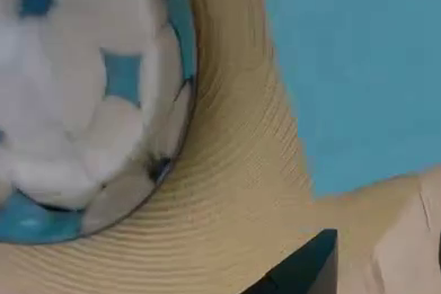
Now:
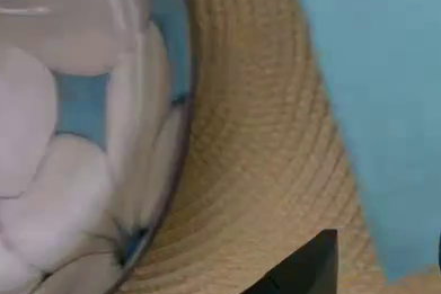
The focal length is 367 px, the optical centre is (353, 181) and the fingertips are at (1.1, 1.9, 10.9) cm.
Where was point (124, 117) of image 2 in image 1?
[152, 88]
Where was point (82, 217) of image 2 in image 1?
[126, 153]
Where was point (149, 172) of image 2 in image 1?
[170, 124]
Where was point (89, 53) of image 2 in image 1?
[127, 41]
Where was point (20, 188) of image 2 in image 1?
[83, 129]
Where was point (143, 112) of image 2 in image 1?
[165, 85]
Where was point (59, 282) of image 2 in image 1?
[113, 190]
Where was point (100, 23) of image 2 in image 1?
[134, 20]
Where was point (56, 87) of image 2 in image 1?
[105, 63]
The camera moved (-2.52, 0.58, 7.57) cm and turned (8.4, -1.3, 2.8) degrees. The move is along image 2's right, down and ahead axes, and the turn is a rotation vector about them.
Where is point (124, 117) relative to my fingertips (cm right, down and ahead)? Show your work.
Same point in image 1: (152, 88)
Lens distortion: small
Without the rotation = (152, 88) rotated by (-8.4, 1.3, -2.8) degrees = (164, 154)
Shift in x = 164 - 124 = 40 px
Pixels from centre = 164 - 353 = -189 px
Depth = (focal length * move right - pixels from centre * move ahead) / shift = (367 * (-2.52) - (-189) * 7.57) / 40 = (-924.84 - (-1430.73)) / 40 = 505.89 / 40 = 12.6 cm
Right of the camera = (x - centre x) * depth / focal length = (124 - 353) * 12.6 / 367 = -7.9 cm
Down from the camera = (y - centre y) * depth / focal length = (117 - 181) * 12.6 / 367 = -2.2 cm
From the fingertips = (right, down, depth) - fingertips = (-7.9, -2.2, 12.6) - (1.1, 1.9, 10.9) = (-9.0, -4.1, 1.7) cm
Is that point where the fingertips would close? no
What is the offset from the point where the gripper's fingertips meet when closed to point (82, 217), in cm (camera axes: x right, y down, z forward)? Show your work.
Same point in image 1: (126, 153)
Lens distortion: small
Without the rotation = (126, 153) rotated by (-8.4, 1.3, -2.8) degrees = (137, 218)
Shift in x = 137 - 82 = 55 px
Pixels from centre = 137 - 353 = -216 px
Depth = (focal length * move right - pixels from centre * move ahead) / shift = (367 * (-2.52) - (-216) * 7.57) / 55 = (-924.84 - (-1635.12)) / 55 = 710.28 / 55 = 12.9 cm
Right of the camera = (x - centre x) * depth / focal length = (82 - 353) * 12.9 / 367 = -9.5 cm
Down from the camera = (y - centre y) * depth / focal length = (217 - 181) * 12.9 / 367 = 1.3 cm
From the fingertips = (right, down, depth) - fingertips = (-9.5, 1.3, 12.9) - (1.1, 1.9, 10.9) = (-10.6, -0.6, 2.0) cm
Is that point where the fingertips would close? no
